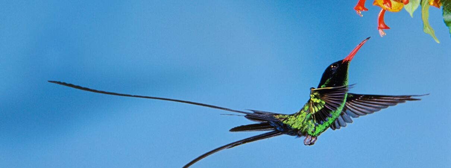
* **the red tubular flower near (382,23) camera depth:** 229 millimetres
